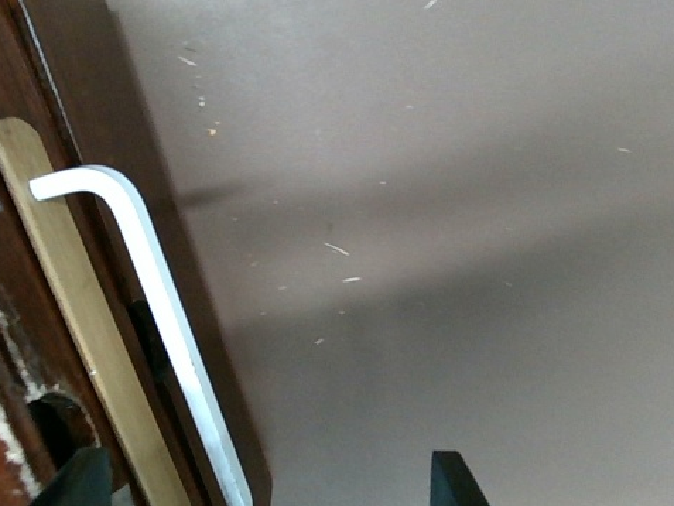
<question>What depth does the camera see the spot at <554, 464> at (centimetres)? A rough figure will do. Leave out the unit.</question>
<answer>40</answer>
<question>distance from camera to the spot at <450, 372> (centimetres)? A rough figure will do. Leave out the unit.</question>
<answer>38</answer>
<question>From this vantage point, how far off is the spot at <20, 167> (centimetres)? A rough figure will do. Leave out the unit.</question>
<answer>17</answer>
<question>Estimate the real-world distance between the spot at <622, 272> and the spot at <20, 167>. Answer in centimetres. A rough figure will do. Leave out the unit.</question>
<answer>34</answer>
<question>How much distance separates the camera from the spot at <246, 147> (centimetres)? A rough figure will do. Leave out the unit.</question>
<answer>33</answer>
